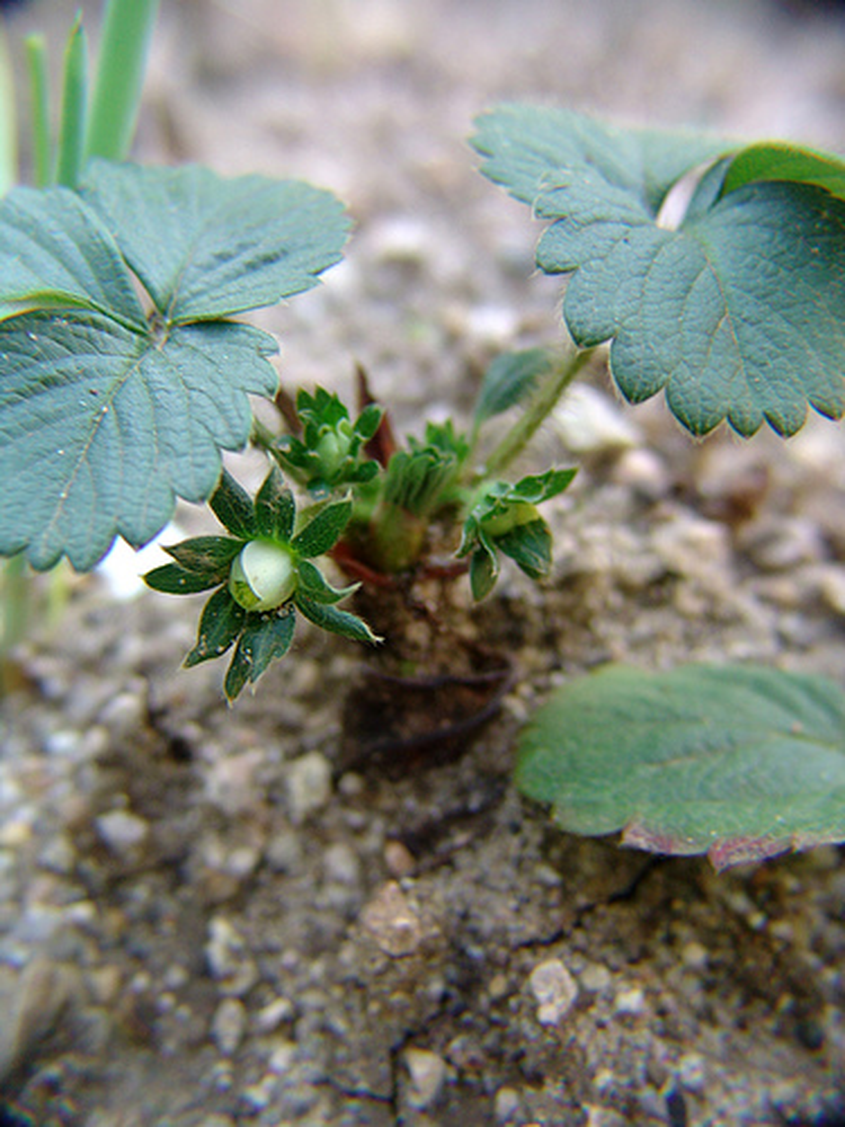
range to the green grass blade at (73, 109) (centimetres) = 14.7
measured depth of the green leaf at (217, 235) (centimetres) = 13.1
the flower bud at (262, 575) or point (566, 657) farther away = point (566, 657)
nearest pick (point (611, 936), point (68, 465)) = point (68, 465)
